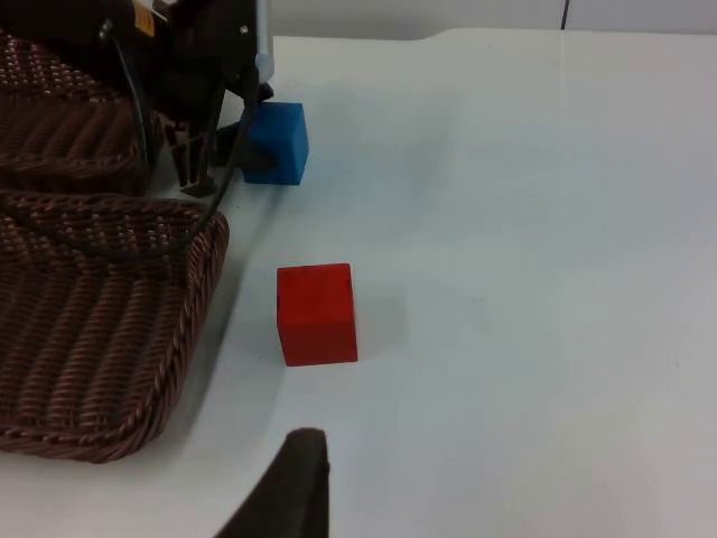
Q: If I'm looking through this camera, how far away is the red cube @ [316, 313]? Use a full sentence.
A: Measured from the camera, the red cube @ [316, 313] is 43.3cm away.
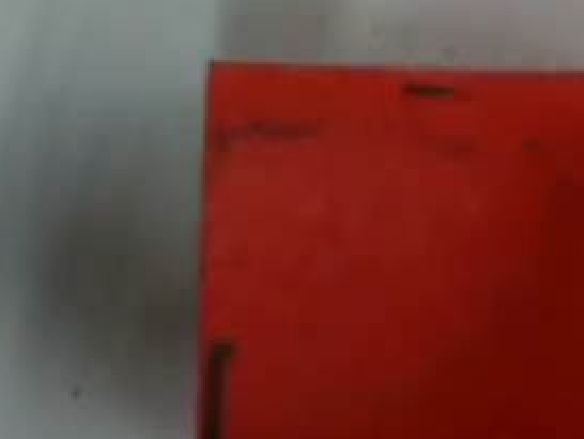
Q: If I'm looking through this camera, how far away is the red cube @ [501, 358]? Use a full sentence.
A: Measured from the camera, the red cube @ [501, 358] is 11.4cm away.
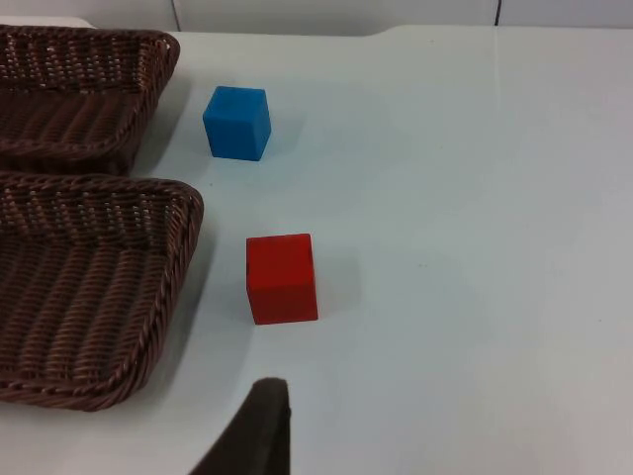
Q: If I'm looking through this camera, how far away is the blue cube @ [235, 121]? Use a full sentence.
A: Measured from the camera, the blue cube @ [235, 121] is 55.7cm away.
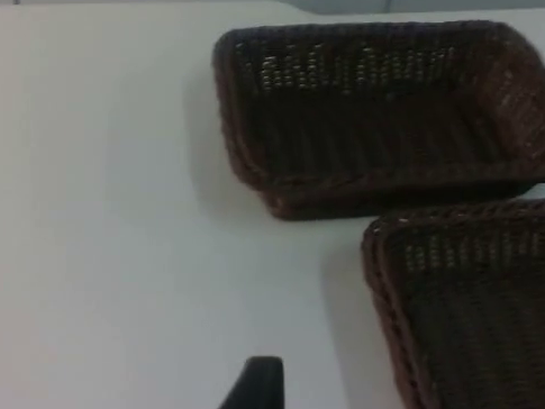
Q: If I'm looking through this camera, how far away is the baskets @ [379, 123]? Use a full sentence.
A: Measured from the camera, the baskets @ [379, 123] is 62.2cm away.
